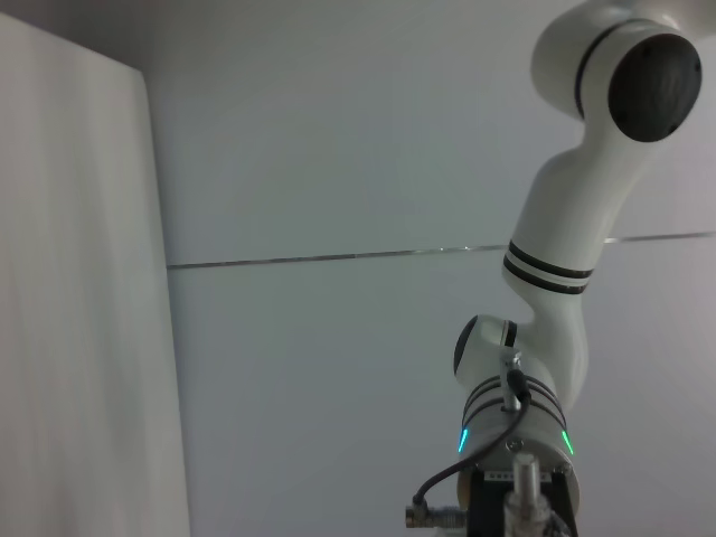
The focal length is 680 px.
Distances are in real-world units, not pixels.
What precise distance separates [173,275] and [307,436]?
249mm

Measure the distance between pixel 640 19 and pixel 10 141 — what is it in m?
0.325

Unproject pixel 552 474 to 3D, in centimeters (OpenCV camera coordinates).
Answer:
(9.2, 10.1, 33.6)

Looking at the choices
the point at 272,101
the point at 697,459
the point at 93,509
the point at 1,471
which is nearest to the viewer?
the point at 1,471

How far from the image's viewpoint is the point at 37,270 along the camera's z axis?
367 millimetres

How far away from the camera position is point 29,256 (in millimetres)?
356

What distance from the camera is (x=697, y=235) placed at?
806mm

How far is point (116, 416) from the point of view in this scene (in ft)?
1.688

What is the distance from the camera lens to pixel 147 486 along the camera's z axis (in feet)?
2.001

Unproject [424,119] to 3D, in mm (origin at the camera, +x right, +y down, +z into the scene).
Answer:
(65, -167, 747)

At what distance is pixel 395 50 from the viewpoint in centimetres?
72.8

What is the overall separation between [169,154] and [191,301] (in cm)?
16.7

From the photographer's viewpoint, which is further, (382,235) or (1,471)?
(382,235)

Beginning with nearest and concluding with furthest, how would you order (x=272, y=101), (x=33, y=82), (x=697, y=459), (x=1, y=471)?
(x=1, y=471), (x=33, y=82), (x=272, y=101), (x=697, y=459)

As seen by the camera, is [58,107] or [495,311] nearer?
[58,107]

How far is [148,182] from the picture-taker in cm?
68.4

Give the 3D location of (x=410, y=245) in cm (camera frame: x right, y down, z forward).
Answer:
(5.1, -2.9, 78.4)

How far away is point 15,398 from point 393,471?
58.2 centimetres

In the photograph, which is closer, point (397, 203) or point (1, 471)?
point (1, 471)

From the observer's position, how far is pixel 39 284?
1.205 ft

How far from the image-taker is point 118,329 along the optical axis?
0.533 m

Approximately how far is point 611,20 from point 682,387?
621mm

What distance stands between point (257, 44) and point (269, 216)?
183mm
